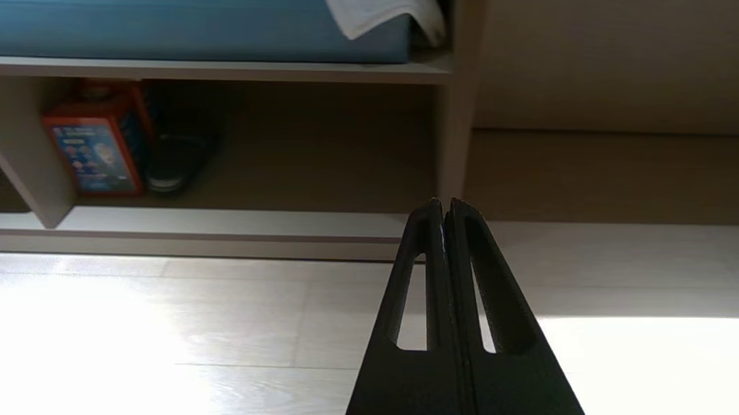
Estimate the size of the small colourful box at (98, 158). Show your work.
Physical size: about 19.6 cm
Edges: (91, 100), (103, 194)
Apparent size = sqrt((103 - 91)^2 + (194 - 100)^2) = 95 px
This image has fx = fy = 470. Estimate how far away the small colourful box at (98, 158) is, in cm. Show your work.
Depth = focal length * physical size / apparent size = 470 * 19.6 / 95 = 97.0 cm
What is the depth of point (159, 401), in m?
0.758
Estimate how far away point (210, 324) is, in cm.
86.4
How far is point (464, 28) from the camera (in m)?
0.644
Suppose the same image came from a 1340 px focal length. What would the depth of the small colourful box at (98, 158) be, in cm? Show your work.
Depth = focal length * physical size / apparent size = 1340 * 19.6 / 95 = 276.5 cm
